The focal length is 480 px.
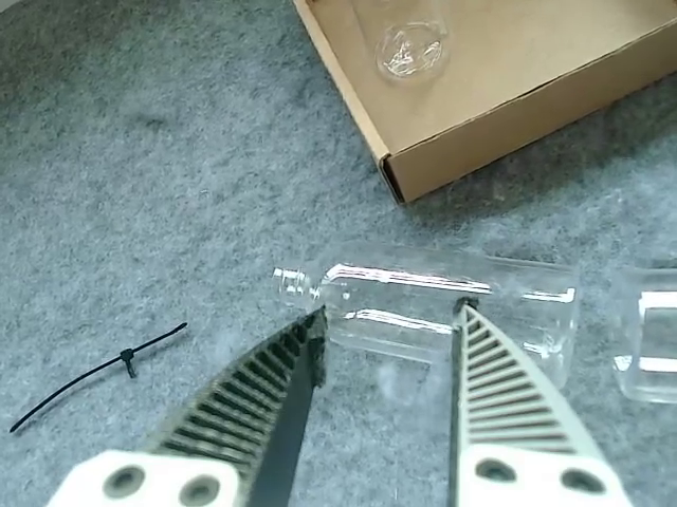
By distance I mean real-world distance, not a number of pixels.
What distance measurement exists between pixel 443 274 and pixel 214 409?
12.4 centimetres

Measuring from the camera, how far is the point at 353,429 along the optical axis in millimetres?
191

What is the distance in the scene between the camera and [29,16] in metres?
0.36

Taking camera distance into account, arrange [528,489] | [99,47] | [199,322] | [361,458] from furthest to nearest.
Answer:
[99,47]
[199,322]
[361,458]
[528,489]

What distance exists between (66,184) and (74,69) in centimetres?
9.0

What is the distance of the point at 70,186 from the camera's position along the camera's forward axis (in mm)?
286

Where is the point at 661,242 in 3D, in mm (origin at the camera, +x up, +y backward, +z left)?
(4, -178, -120)

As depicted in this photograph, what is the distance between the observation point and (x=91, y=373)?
0.24m

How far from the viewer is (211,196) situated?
250 millimetres

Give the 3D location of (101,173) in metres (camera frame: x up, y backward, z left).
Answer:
(0.047, -0.282, 0.140)

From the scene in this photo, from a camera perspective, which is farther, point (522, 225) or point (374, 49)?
point (374, 49)

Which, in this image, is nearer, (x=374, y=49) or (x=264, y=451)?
(x=264, y=451)

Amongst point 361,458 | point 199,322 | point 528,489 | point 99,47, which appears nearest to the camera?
point 528,489

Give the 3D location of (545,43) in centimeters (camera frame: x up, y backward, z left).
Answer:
(9.5, -21.7, -9.3)

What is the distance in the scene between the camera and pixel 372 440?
0.19 m

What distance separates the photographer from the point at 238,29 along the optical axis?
0.28 metres

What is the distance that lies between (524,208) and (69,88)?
0.29 m

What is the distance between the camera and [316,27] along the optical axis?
20.9 centimetres

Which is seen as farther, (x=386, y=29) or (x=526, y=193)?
(x=386, y=29)

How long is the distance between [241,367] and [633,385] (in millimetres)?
140

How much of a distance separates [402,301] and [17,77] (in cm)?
32.8

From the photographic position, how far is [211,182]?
253mm

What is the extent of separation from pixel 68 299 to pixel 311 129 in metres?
0.16
